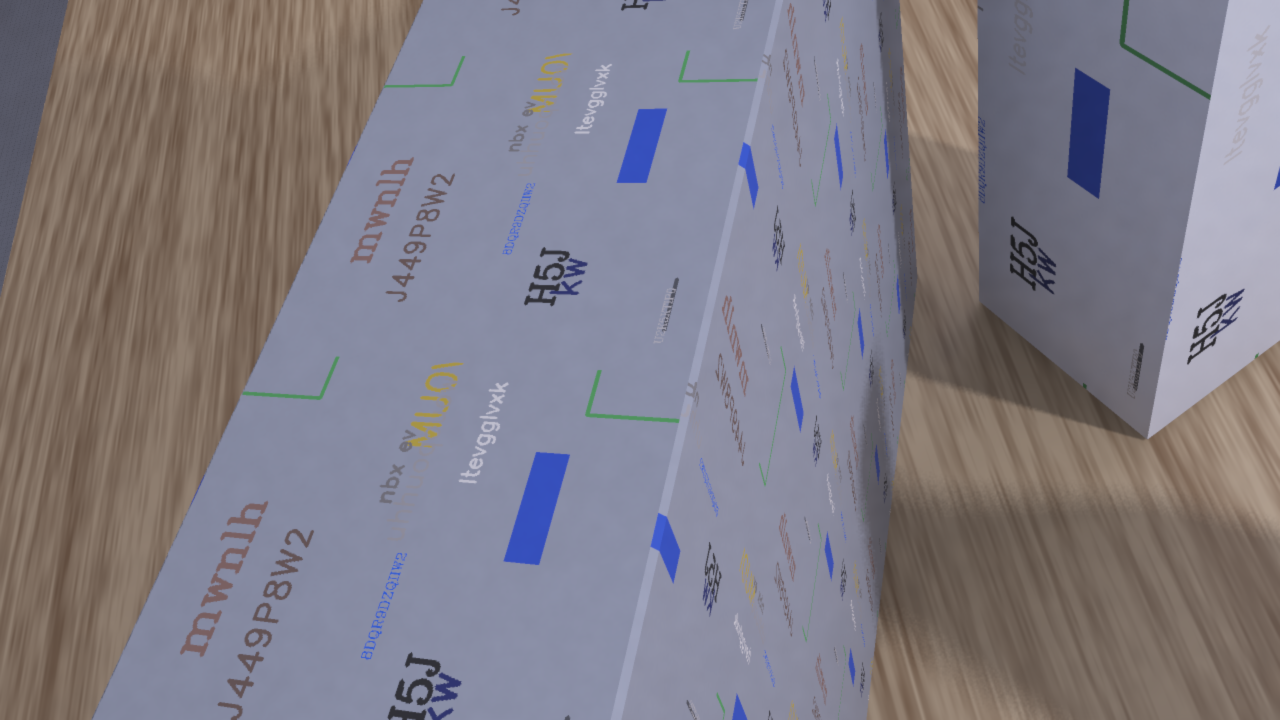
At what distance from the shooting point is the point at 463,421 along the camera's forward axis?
0.149 metres

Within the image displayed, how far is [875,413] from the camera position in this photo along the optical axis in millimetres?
318

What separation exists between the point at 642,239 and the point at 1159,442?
251 mm

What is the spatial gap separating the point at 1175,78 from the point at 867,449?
0.348ft

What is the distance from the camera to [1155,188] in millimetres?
293

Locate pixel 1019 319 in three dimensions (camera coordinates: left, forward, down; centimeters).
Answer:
(-11.5, 38.6, -1.2)

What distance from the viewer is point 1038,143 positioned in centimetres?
32.3

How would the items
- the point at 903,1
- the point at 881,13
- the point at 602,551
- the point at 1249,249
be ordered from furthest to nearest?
the point at 903,1 > the point at 1249,249 > the point at 881,13 > the point at 602,551

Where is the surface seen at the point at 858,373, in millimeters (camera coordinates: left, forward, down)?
(-48, 283, 3)

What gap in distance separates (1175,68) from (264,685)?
0.220 meters

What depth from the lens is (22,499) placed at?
1.442 ft

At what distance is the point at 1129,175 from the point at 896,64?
0.065 m

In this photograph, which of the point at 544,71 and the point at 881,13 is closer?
the point at 544,71

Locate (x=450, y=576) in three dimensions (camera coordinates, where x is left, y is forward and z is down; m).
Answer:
(0.020, 0.137, 0.023)

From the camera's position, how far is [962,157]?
440 mm

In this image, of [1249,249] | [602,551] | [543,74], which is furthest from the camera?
[1249,249]

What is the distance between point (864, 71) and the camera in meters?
0.269

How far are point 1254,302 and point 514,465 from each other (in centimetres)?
26.8

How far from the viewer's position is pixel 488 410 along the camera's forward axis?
0.491ft

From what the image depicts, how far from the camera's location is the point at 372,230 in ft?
0.564

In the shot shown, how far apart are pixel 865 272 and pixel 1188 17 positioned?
8.3 cm

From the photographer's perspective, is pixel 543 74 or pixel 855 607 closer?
pixel 543 74
